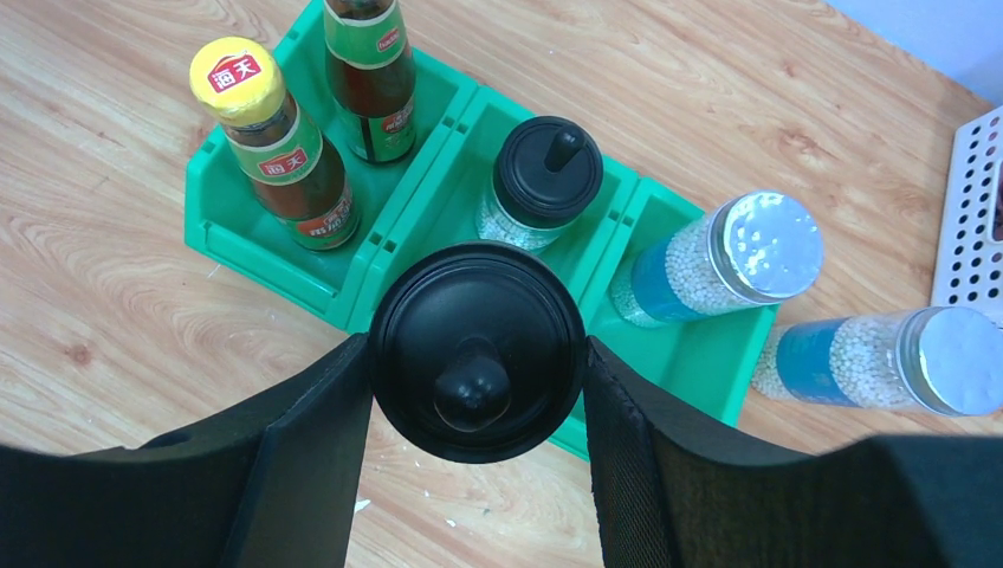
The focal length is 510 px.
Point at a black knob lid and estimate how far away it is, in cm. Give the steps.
Location: (474, 330)
Edge pixels: (477, 241), (477, 462)
Size in pixels = 462 - 241 = 221 px
True size ~ 6.2 cm
Depth = focal length * true size / size in pixels = 510 * 6.2 / 221 = 14.3 cm
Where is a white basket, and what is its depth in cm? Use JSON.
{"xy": [970, 251], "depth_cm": 41.4}
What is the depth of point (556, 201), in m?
0.286
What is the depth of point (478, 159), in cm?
38.9
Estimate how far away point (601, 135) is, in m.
0.423
